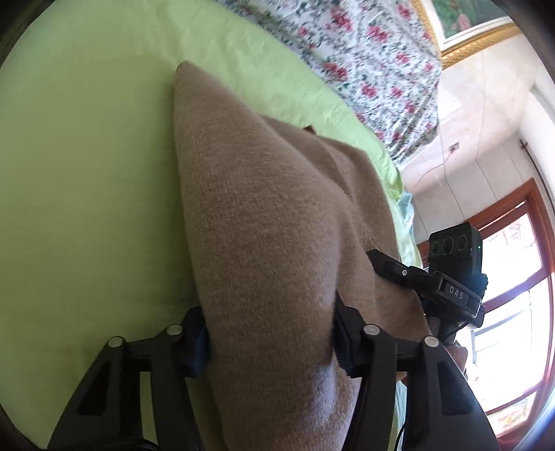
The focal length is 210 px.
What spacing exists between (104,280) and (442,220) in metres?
1.964

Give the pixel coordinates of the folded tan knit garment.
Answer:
[264, 222]

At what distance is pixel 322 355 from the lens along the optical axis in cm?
7.7

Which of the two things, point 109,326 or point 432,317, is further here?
point 432,317

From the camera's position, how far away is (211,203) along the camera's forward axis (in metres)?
0.090

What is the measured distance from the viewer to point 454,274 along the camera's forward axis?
18.1 cm

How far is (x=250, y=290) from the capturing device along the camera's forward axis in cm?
8.0

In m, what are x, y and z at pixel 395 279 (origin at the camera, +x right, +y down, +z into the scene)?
(0.103, 0.038, 0.157)

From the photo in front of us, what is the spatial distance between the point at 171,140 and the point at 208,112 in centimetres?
3.5

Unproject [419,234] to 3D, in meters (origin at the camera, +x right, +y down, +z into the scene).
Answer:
(1.223, 0.011, 1.496)

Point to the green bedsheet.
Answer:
(87,173)

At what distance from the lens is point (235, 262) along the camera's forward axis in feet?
0.273

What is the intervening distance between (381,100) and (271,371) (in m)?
0.524

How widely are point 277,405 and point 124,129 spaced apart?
0.163 metres

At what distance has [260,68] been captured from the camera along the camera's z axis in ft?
0.702

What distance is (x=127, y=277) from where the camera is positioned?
0.255ft

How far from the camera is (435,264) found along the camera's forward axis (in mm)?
214

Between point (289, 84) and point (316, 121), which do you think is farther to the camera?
point (316, 121)

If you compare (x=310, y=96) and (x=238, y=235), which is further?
(x=310, y=96)
